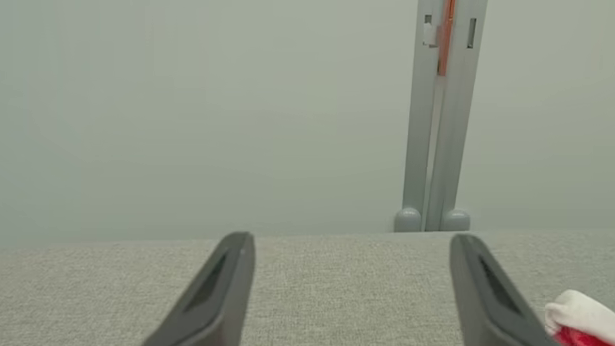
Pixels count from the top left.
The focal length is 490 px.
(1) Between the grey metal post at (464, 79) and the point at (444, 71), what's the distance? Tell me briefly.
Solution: Between the grey metal post at (464, 79) and the point at (444, 71), the distance is 1.1 in.
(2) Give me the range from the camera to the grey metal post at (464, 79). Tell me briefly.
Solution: Looking through the camera, the grey metal post at (464, 79) is about 24.4 in away.
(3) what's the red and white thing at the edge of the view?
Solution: Soft fabric item, maybe a Santa hat
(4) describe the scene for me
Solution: A grey textured surface fills the bottom of the view, with a plain pale wall or panel behind it. Two grey uprights stand close together right of center, with an orange-red strip near the top. Two dark gripper fingers reach in from below, and a bit of red and white fabric shows in the bottom right corner.
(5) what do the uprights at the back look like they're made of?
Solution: They look like grey metal, possibly painted or aluminum.
